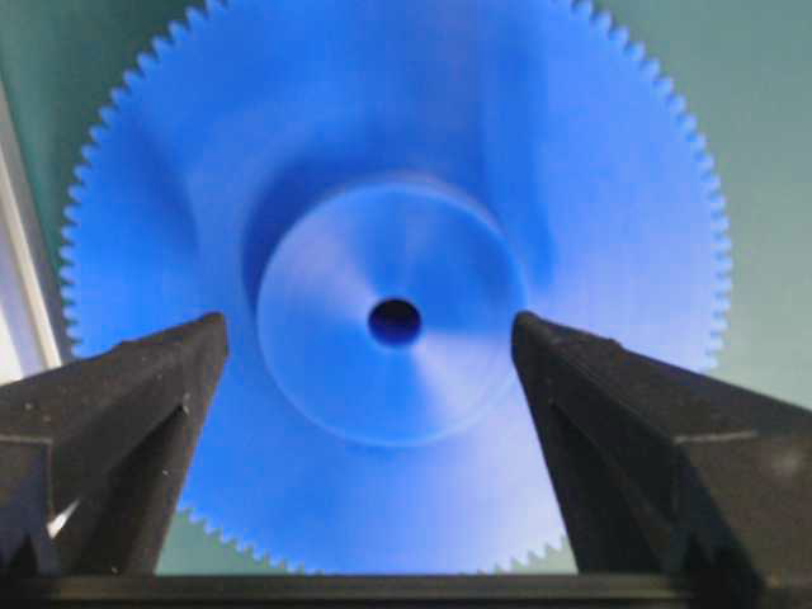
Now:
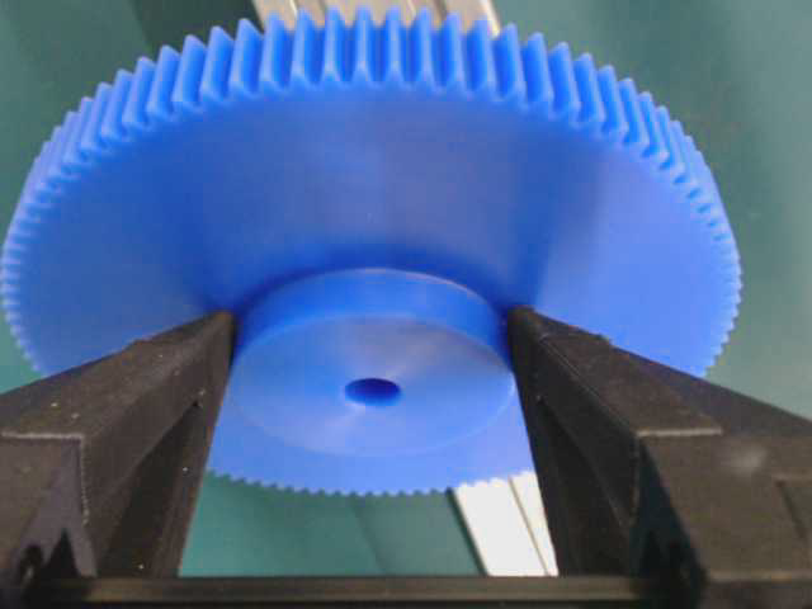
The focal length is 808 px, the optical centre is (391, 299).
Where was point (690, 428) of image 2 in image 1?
on the gripper
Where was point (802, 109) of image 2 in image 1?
out of view
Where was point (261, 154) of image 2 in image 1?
out of view
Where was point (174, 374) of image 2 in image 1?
on the gripper
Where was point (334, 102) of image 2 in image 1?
out of view
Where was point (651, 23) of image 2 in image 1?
out of view
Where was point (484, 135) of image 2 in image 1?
out of view
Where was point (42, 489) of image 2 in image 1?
on the gripper
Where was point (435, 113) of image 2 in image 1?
out of view
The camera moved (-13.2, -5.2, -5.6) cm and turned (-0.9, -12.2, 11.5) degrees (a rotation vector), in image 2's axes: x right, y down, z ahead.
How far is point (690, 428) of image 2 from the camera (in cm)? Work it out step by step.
Match in image 1: it moves with the camera, so can't triangulate
Depth ≈ 9.6 cm
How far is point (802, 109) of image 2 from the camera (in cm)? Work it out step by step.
Match in image 1: out of view, so can't triangulate
Depth ≈ 23.6 cm
